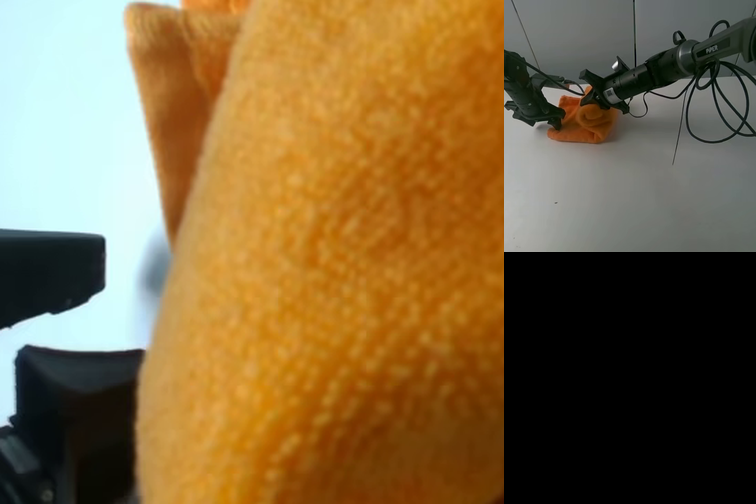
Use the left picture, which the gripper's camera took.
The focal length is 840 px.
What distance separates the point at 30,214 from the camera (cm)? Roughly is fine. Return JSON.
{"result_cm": 30}
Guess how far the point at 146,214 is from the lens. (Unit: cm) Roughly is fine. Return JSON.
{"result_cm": 24}
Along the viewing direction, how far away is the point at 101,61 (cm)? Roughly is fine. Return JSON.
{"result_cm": 26}
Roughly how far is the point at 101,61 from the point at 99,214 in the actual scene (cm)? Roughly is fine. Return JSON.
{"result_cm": 5}
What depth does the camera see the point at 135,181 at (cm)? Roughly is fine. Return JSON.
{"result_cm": 25}
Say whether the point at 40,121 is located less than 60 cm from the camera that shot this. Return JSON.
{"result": true}
